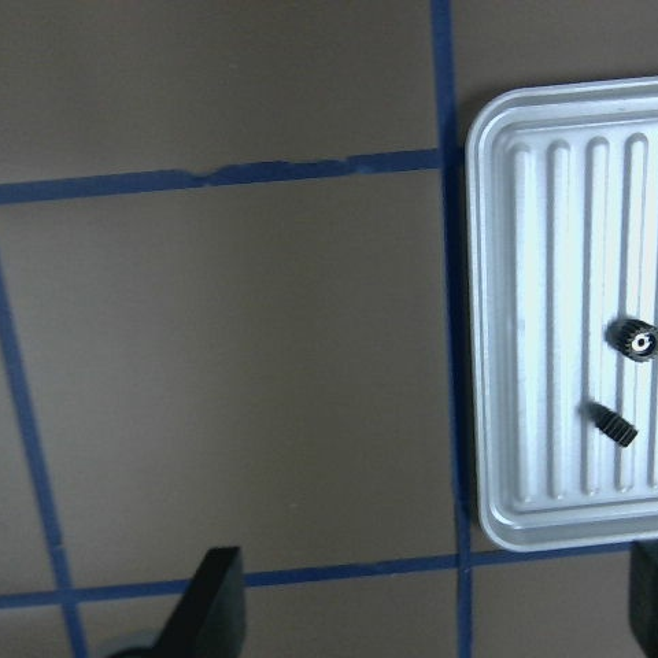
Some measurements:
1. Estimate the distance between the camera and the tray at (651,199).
About 0.332 m.
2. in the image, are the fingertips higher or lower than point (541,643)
Higher.
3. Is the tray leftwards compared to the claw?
No.
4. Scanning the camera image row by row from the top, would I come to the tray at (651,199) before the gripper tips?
Yes.
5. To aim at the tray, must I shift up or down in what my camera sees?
Up.
